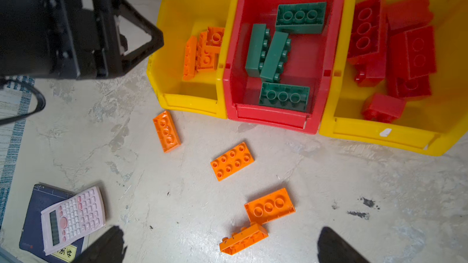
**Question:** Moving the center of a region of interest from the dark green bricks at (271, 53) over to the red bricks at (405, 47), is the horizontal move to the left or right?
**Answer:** Right.

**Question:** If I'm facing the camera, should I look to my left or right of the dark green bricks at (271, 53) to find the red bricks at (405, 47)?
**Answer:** Left.

